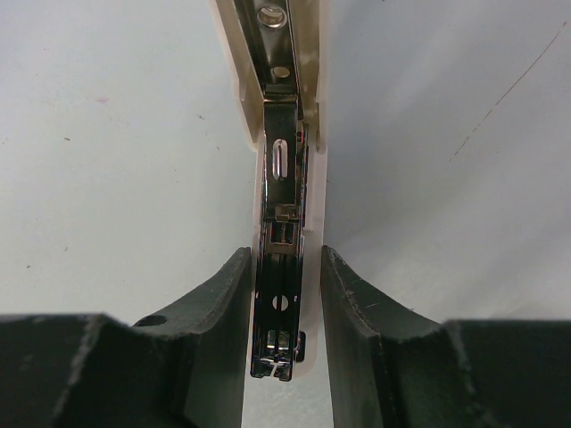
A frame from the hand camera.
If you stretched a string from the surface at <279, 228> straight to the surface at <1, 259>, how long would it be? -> Looks like 17 centimetres.
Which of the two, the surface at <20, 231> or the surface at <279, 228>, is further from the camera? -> The farther one is the surface at <20, 231>.
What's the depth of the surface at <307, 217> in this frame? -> 13 centimetres.
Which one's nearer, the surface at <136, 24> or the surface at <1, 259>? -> That would be the surface at <136, 24>.
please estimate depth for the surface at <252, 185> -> That's 16 centimetres.
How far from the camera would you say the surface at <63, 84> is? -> It's 17 centimetres away.
